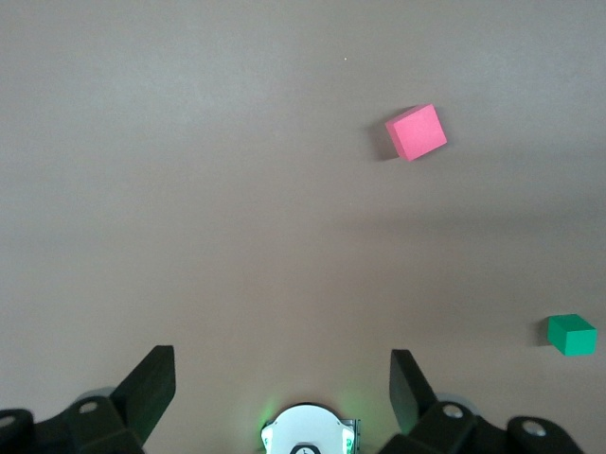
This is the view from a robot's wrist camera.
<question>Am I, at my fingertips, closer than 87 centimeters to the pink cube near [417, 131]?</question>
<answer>yes</answer>
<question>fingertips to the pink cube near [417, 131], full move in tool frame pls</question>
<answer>right 16.5 centimeters, then up 17.0 centimeters, then forward 36.5 centimeters</answer>
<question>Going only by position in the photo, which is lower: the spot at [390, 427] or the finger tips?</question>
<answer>the spot at [390, 427]</answer>
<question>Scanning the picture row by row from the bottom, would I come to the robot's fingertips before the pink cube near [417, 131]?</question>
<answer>yes</answer>
